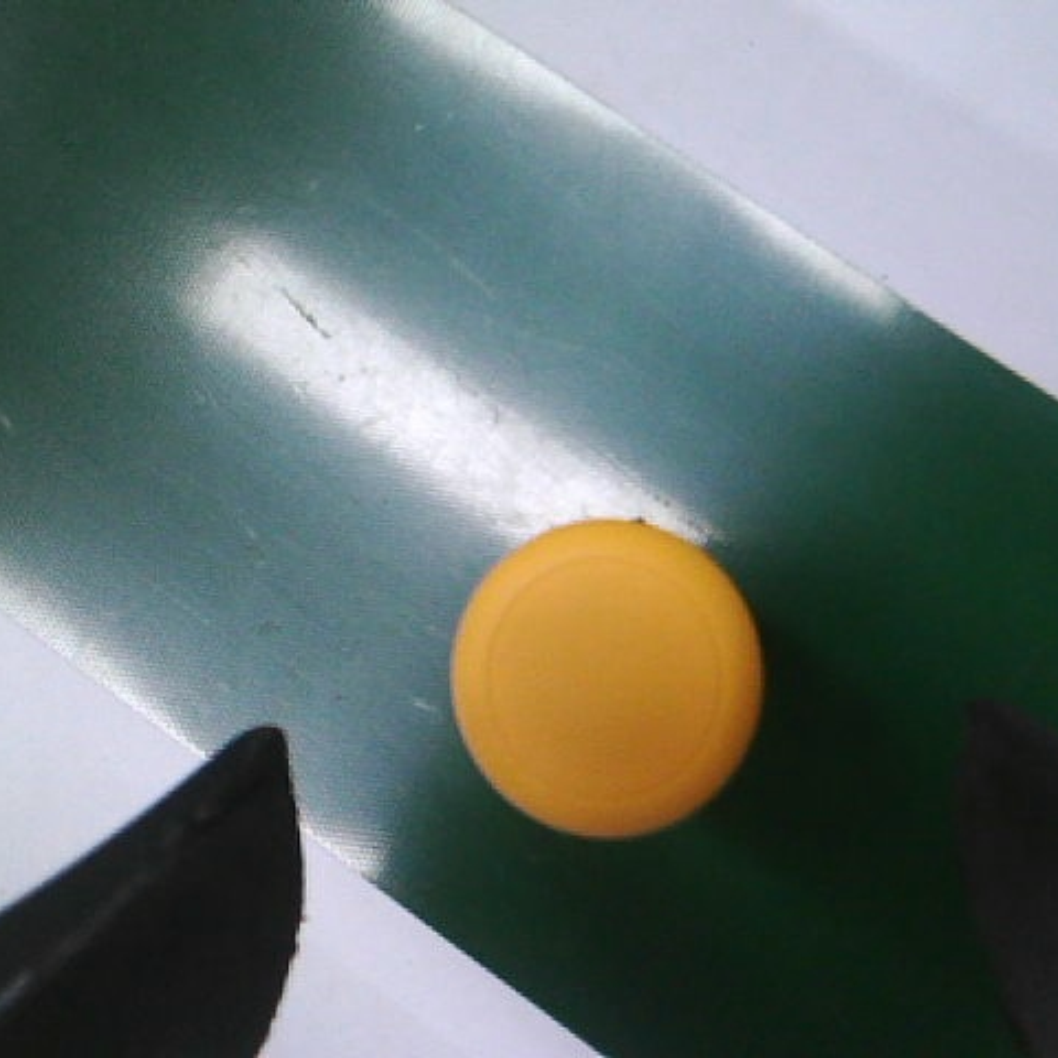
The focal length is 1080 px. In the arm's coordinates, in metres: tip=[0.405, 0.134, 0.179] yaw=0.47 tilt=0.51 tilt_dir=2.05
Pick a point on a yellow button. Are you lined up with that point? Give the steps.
Yellow button: at (607, 651)
Where the gripper would land: (644, 777)
Gap right in the image ≈ -0.005 m
Gap up in the image ≈ 0.016 m
Image right, in the arm's axes = (cos(yaw), sin(yaw)) = (cos(0.47), sin(0.47)) = (0.892, 0.453)
Image up, in the arm's axes = (-sin(yaw), cos(yaw)) = (-0.453, 0.892)
Move = gap right * image right + gap up * image up = -0.005 * (0.892, 0.453) + 0.016 * (-0.453, 0.892) = (-0.012, 0.012) m
New position = tip + move = (0.405, 0.134) + (-0.012, 0.012) = (0.393, 0.146) m
Length of the move = sqrt((-0.012)^2 + 0.012^2) = 0.017 m
Lined up (within 0.02 m)? 0.017 < 0.02, so yes
